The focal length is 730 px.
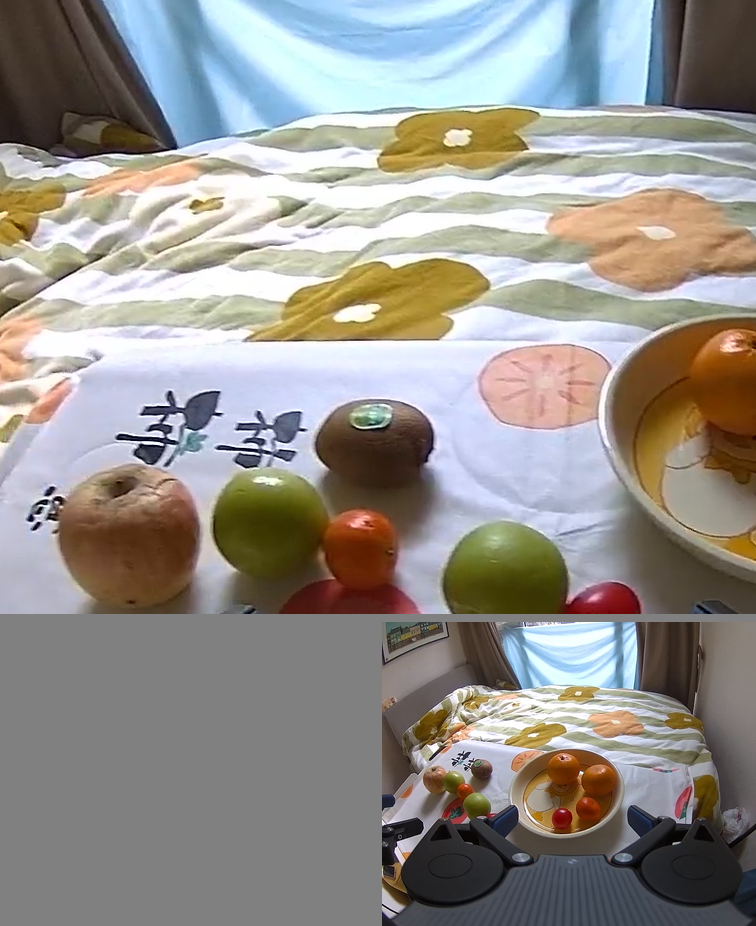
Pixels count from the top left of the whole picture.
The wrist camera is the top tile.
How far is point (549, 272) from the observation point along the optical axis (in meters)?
0.864

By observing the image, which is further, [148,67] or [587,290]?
[148,67]

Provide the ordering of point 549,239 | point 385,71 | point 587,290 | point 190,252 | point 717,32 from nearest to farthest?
point 587,290 < point 549,239 < point 190,252 < point 717,32 < point 385,71

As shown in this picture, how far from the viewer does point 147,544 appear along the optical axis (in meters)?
0.301

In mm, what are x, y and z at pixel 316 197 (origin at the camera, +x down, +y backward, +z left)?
(-181, -1182, 103)

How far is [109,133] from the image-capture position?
170.9 centimetres

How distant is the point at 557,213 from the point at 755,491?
2.347ft

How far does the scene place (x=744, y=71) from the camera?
134.7 cm

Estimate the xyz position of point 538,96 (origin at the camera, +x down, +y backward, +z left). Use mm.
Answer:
(-505, -1632, -358)

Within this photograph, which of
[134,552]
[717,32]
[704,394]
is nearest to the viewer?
[134,552]

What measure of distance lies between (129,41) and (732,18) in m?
1.395

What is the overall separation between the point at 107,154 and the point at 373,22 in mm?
662

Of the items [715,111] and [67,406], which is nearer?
[67,406]

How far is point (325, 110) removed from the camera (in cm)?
172.4

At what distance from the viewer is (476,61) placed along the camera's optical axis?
1612 millimetres

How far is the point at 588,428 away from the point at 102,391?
0.334 metres

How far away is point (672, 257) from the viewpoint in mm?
865

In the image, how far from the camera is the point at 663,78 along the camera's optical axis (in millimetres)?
1479

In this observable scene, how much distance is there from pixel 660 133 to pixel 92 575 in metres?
1.154

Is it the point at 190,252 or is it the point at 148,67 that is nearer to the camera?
the point at 190,252

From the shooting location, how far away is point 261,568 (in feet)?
1.027

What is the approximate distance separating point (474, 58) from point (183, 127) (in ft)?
2.452

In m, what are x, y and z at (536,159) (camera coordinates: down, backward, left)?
(-0.247, -1.155, -0.252)
